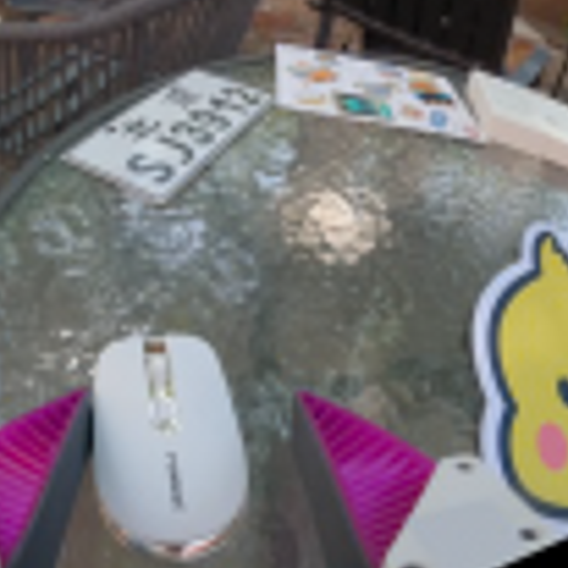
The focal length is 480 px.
Of the two, the point at (443,228) and the point at (333,118), which one is farther back?
Answer:
the point at (333,118)
Which is further off, the point at (239,322) or the point at (532,151)?
Answer:
the point at (532,151)
From the camera's viewpoint, is the point at (173,118) closer in than the point at (488,46)? True or false?
Answer:
true
From this vantage point, how far off is the point at (344,140) in cm? Roughly is fine.
Answer:
roughly 38 cm
Straight-line distance, the point at (173,118) to the point at (333,118) in cm? Roughly is fine.
Answer:
roughly 14 cm
How much is the distance from the point at (239,322) to the point at (488,46) in cm? Roughly is fine.
Answer:
roughly 89 cm
Estimate the true distance between the point at (443,228) and the point at (532,151). Answer in cm. Roughly is fine.
Answer:
roughly 20 cm
